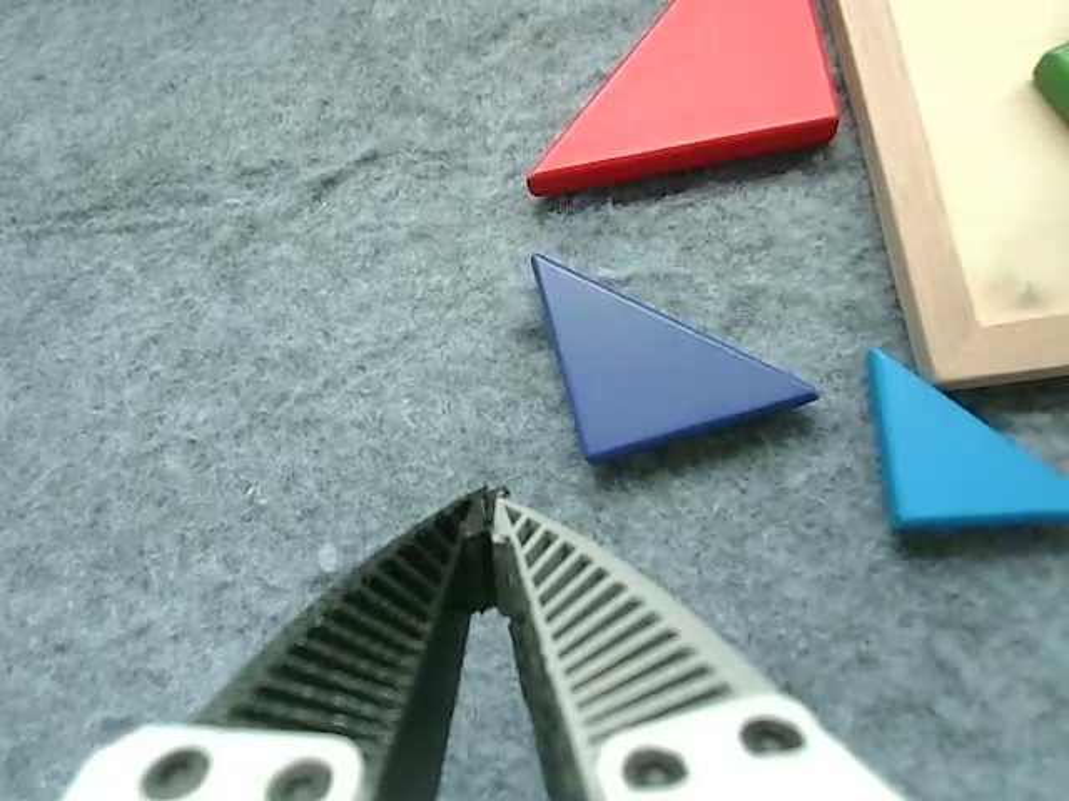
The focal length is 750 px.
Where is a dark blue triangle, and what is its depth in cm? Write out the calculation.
Position in the image: (647, 379)
Edge pixels: (613, 455), (678, 322)
Size in pixels = √((678 - 613)² + (455 - 322)²) = 148 px
Real size ≈ 3.0 cm
Distance from the camera = focal length × real size / size in pixels = 750 × 3.0 / 148 = 15.2 cm
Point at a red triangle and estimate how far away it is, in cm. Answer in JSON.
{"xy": [725, 82], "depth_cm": 16.6}
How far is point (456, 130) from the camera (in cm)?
18.7
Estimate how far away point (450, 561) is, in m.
0.11
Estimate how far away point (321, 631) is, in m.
0.09
